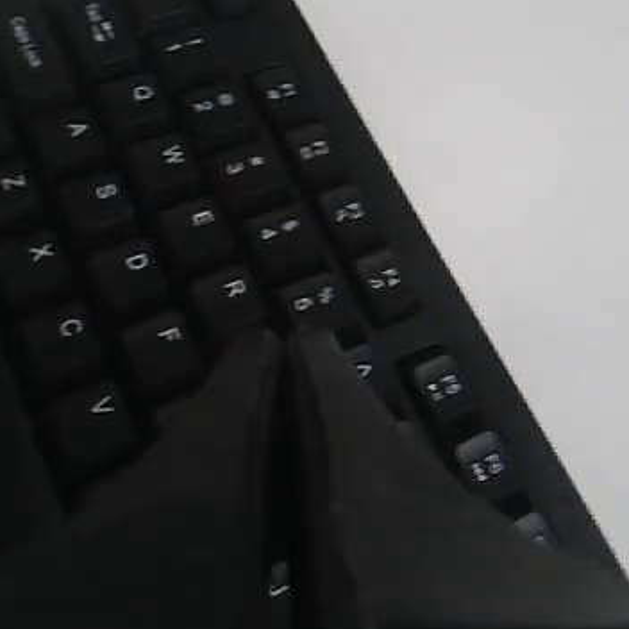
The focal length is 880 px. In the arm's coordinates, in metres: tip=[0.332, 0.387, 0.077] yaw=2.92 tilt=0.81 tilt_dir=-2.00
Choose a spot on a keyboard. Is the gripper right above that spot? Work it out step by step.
Keyboard: pixel (40, 192)
Going straight down, the gripper lands at: (180, 504)
Gap right in the image ≈ -0.039 m
Gap up in the image ≈ 0.066 m
Image right, in the arm's axes = (cos(yaw), sin(yaw)) = (cos(2.92), sin(2.92)) = (-0.976, 0.220)
Image up, in the arm's axes = (-sin(yaw), cos(yaw)) = (-0.220, -0.976)
Move = gap right * image right + gap up * image up = -0.039 * (-0.976, 0.220) + 0.066 * (-0.220, -0.976) = (0.024, -0.073) m
Target = tip + move = (0.332, 0.387) + (0.024, -0.073) = (0.356, 0.314) m
Distance to move = sqrt(0.024^2 + (-0.073)^2) = 0.077 m
Lined up (within 0.02 m)? 0.077 >= 0.02, so no
